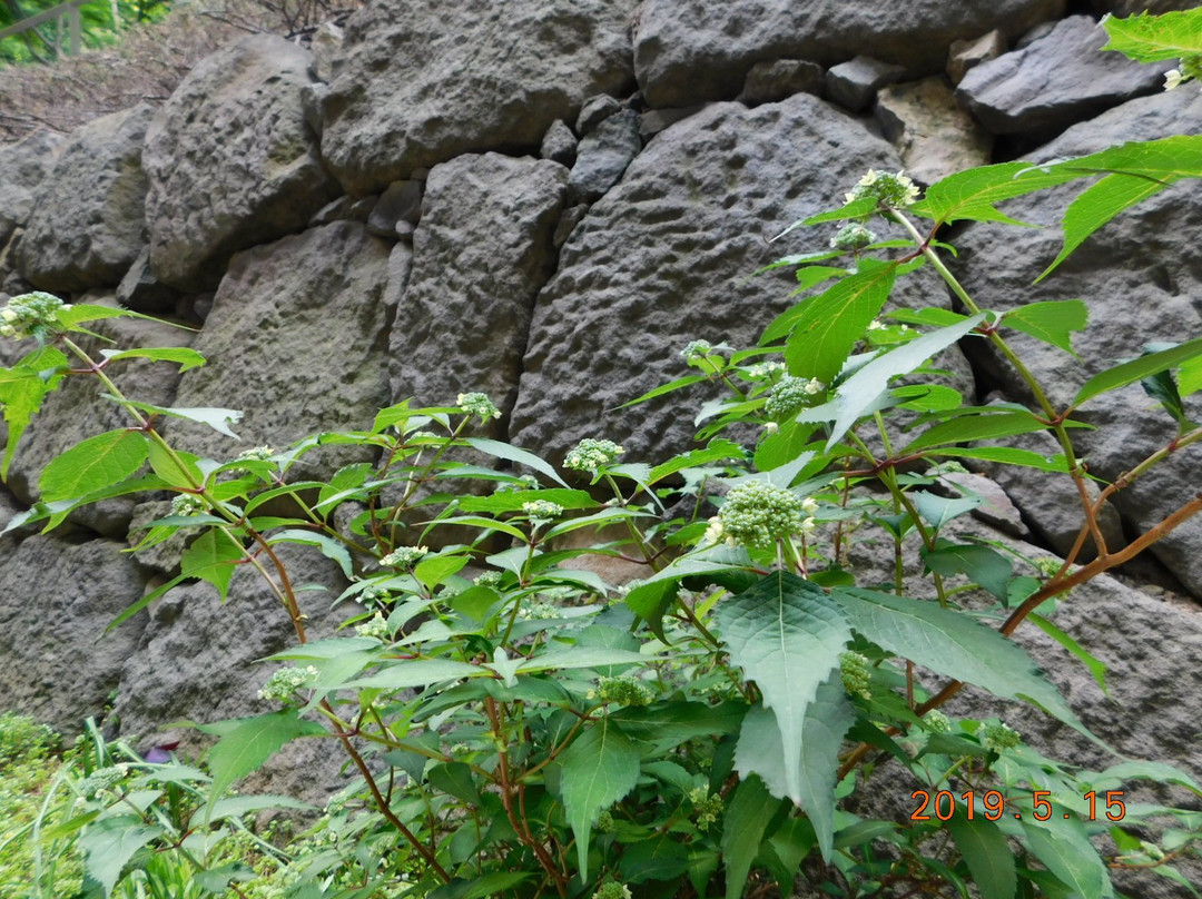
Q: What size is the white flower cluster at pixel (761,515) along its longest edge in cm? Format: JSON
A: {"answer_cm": 5.4}
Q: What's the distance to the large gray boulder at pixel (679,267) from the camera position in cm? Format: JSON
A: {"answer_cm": 110.0}
